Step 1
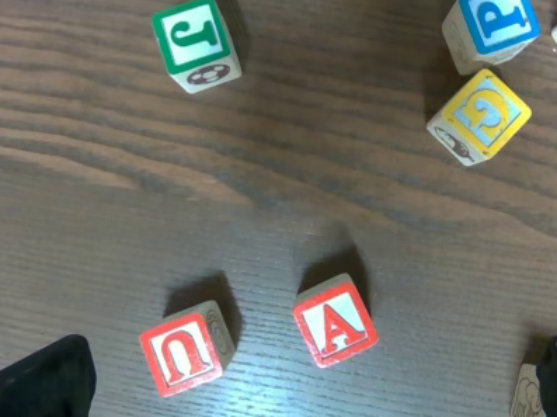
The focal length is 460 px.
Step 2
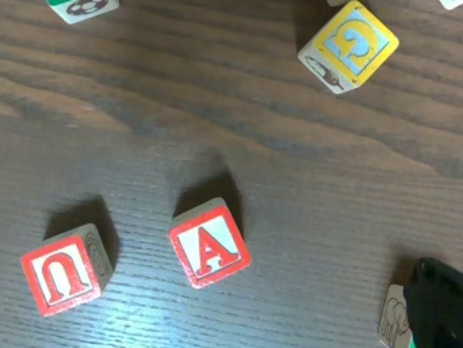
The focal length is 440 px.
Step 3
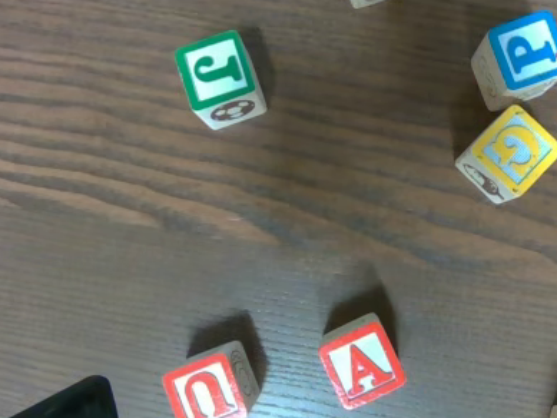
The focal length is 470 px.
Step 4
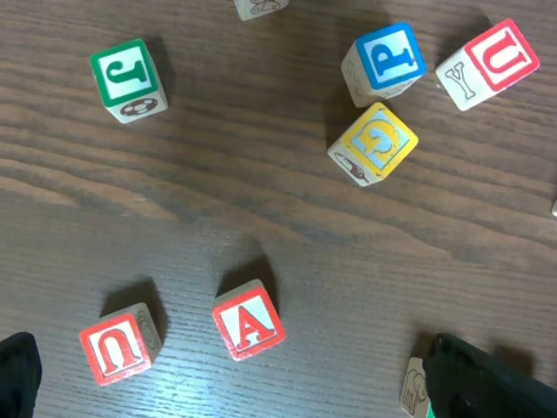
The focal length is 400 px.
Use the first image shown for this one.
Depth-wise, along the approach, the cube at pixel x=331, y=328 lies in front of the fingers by 3 in.
